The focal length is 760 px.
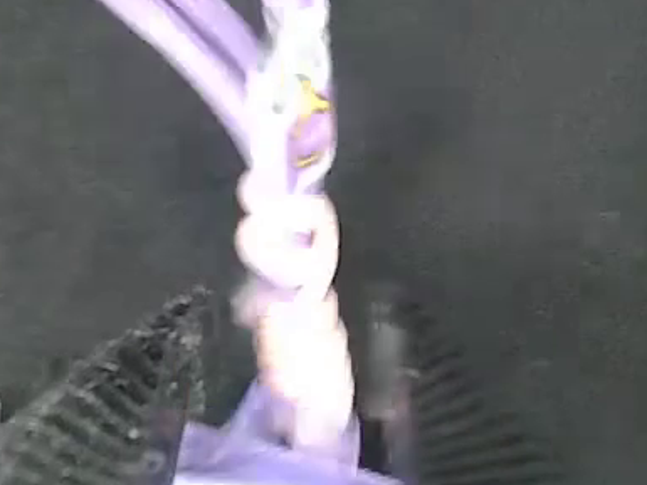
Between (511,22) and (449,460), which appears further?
(511,22)

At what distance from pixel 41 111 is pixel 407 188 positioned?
0.283ft

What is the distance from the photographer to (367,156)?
17.9 cm

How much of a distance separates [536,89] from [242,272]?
82mm

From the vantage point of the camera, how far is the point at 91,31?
0.544ft

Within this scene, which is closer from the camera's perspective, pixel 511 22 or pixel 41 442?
pixel 41 442

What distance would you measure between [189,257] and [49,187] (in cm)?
3.6

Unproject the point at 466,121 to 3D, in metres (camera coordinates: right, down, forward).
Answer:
(0.034, -0.029, 0.181)

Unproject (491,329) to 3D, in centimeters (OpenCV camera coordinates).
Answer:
(4.1, 2.1, 18.9)

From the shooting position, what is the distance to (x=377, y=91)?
177 millimetres

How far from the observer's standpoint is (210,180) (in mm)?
174

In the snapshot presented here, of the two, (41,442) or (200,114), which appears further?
(200,114)

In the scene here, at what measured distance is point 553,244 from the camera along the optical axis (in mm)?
188

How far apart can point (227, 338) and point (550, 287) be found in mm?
79

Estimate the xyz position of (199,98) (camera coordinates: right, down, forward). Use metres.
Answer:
(-0.028, -0.033, 0.171)

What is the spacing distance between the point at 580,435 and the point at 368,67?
0.344ft

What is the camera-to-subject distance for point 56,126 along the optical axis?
0.549 ft

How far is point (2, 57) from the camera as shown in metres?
0.164

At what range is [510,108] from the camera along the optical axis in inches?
7.17

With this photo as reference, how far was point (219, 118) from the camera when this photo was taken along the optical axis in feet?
0.565
